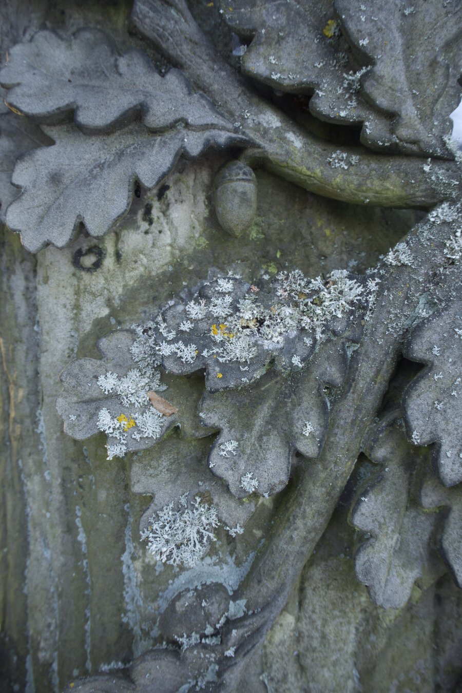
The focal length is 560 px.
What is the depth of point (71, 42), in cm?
23.0
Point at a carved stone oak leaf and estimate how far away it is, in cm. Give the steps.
Position in the image: (95, 177)
Opposite edges: (6, 215), (239, 136)
Size in pixels = sqrt((239 - 6)^2 + (215 - 136)^2) = 246 px
Real size ≈ 9.9 cm
Depth = focal length * real size / size in pixels = 560 * 9.9 / 246 = 22.5 cm
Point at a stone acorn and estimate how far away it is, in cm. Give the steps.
Position in the image: (235, 197)
Opposite edges: (235, 160), (235, 235)
Size in pixels = 235 - 160 = 75 px
Real size ≈ 3.2 cm
Depth = focal length * real size / size in pixels = 560 * 3.2 / 75 = 23.9 cm
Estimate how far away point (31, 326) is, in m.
0.255
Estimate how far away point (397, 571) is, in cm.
23.5
